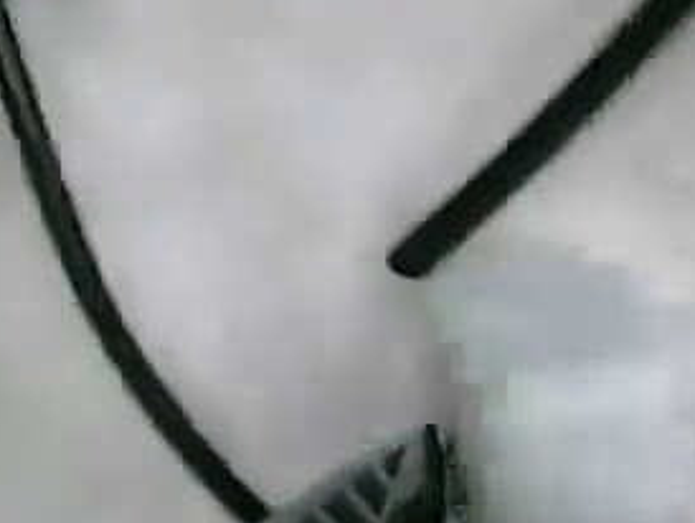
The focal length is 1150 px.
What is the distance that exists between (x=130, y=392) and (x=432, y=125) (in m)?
0.04

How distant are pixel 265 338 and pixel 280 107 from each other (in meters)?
0.03

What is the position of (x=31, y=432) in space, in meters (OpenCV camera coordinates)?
(-0.034, 0.019, 0.133)

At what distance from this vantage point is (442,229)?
0.12 m

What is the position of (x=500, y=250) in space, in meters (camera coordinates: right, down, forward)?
(0.016, -0.001, 0.120)

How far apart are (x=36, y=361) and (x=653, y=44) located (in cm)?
7.3

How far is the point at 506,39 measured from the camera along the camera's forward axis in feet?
0.36

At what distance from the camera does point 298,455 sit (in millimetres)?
134

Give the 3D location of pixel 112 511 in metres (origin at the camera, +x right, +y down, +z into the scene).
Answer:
(-0.027, 0.029, 0.137)

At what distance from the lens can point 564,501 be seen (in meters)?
0.13

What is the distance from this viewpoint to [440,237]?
11.9 centimetres

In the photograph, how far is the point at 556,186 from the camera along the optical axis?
0.12 metres

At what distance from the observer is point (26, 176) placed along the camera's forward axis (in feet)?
0.40

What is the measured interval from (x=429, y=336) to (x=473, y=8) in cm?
3.7

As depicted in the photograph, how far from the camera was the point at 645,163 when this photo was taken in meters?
0.11

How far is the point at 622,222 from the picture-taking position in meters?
0.12

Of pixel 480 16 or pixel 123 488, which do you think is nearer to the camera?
pixel 480 16
